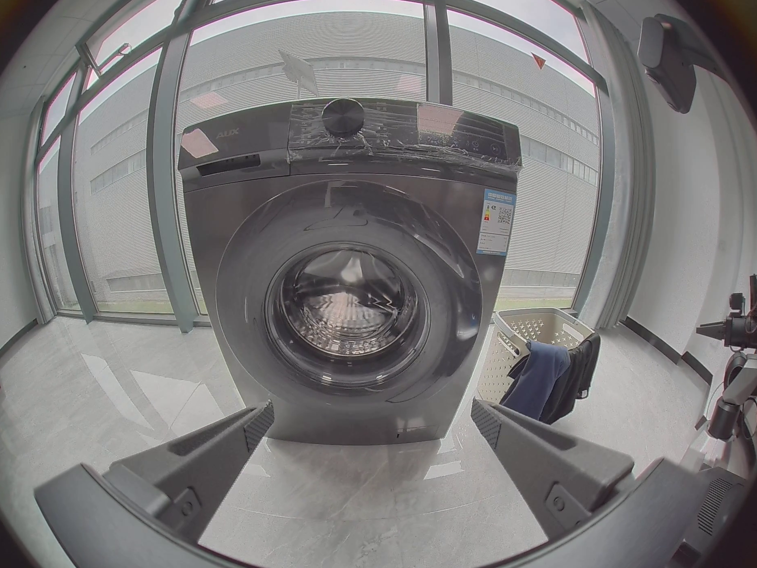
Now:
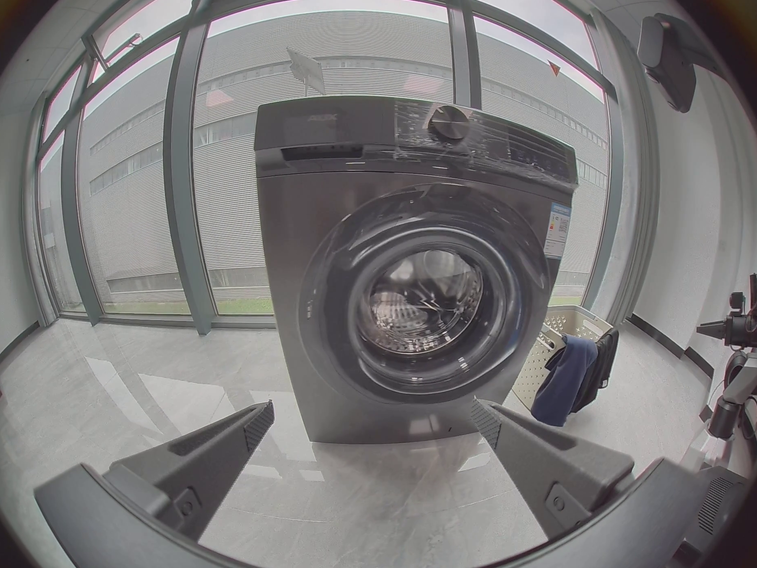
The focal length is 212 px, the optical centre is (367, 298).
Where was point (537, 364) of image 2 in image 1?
[502, 371]
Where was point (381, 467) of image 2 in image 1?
[327, 468]
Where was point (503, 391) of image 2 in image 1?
[447, 400]
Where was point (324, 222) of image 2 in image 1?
[235, 229]
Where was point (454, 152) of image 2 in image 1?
[348, 146]
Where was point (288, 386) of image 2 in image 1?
hidden
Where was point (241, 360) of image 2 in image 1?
[215, 358]
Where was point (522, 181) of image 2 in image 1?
[440, 168]
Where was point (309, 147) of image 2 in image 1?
[218, 162]
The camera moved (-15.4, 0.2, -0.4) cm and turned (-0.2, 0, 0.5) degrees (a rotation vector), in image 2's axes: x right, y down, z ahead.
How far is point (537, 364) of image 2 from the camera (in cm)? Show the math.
Match in image 1: (502, 371)
Lens distortion: too large to triangulate
Depth by eye ≈ 61.3 cm
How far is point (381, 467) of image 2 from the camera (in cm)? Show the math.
Match in image 1: (327, 468)
Lens distortion: too large to triangulate
Depth by eye ≈ 51.5 cm
